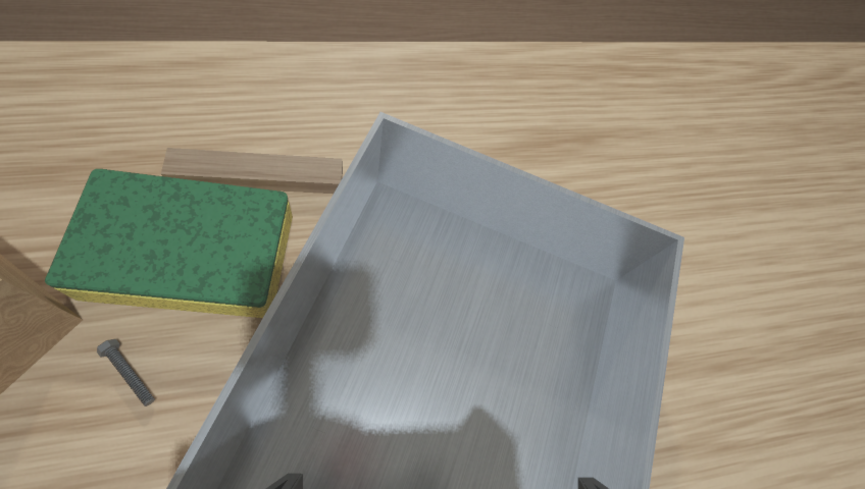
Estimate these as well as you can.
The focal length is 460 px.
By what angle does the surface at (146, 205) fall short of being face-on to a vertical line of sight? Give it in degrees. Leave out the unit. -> 0
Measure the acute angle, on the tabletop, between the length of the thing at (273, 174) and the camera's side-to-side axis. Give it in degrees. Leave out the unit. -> 2
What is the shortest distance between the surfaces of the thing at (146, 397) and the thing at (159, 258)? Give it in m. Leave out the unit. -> 0.02
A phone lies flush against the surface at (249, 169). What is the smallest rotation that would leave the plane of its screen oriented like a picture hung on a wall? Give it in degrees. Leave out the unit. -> 90
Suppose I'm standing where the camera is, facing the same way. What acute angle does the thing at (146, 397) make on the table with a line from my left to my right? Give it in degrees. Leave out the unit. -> 45
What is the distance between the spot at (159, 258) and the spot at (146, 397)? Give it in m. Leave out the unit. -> 0.07
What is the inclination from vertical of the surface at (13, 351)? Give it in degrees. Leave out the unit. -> 0
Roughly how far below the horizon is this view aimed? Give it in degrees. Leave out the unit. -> 64
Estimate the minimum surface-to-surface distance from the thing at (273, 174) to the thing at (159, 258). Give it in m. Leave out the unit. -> 0.01
